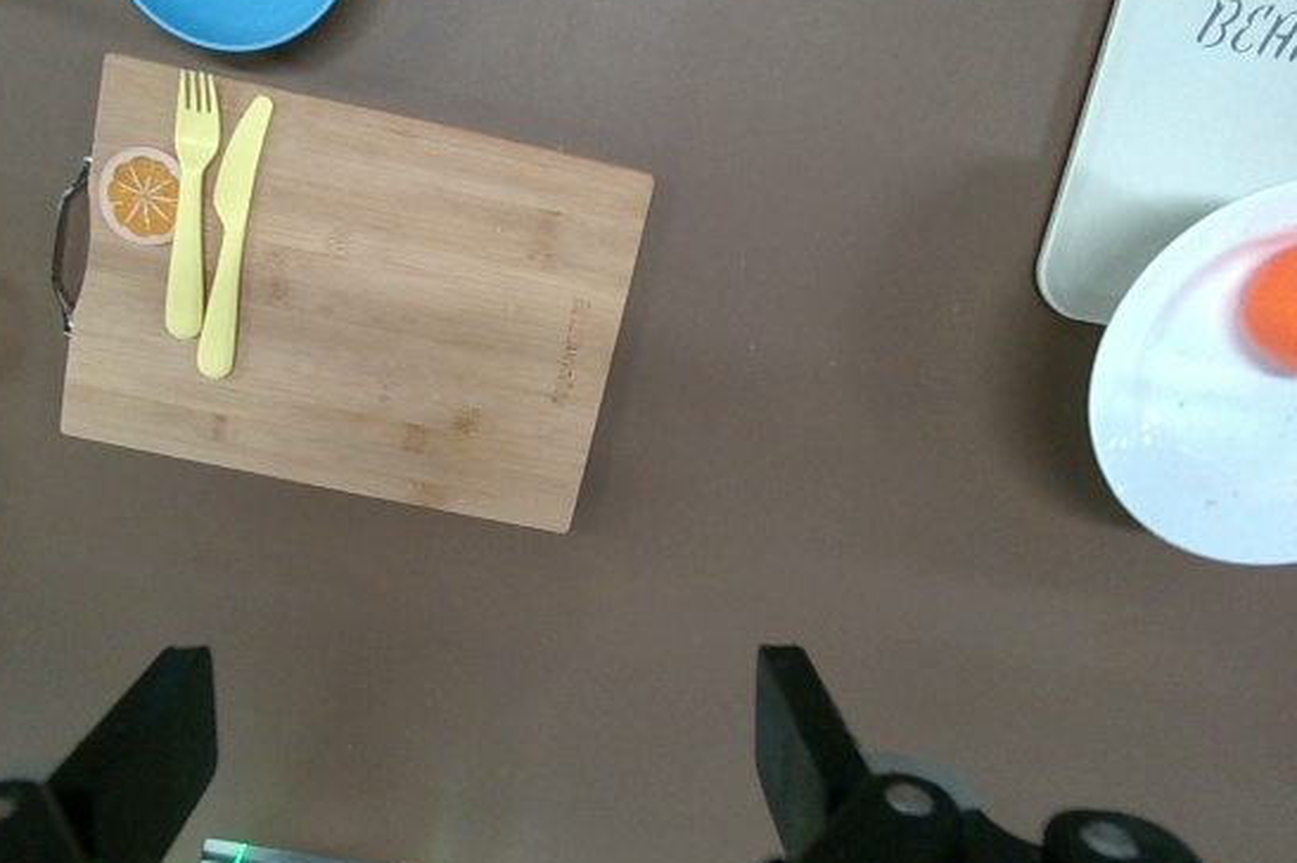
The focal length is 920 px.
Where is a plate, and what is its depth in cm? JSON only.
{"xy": [1203, 401], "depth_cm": 57.5}
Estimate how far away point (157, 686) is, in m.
0.134
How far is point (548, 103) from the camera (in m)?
0.557
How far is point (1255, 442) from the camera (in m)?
0.582
